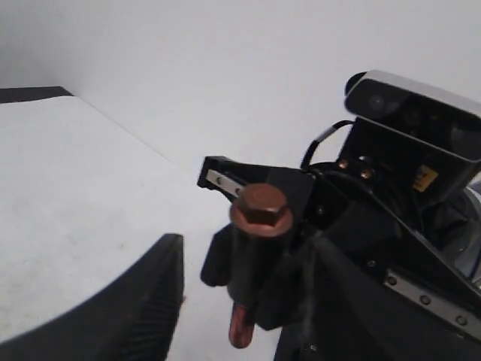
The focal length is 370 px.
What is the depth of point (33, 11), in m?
0.80
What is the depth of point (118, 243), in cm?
51.4
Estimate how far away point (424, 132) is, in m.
0.19
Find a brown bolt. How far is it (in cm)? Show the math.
Location: (261, 213)
Opposite edges: (230, 210), (289, 210)
Span in the image = 289 - 230 = 59 px
Real span: about 2.0 cm
Depth = focal length * real span / span in the image = 370 * 2.0 / 59 = 12.5 cm
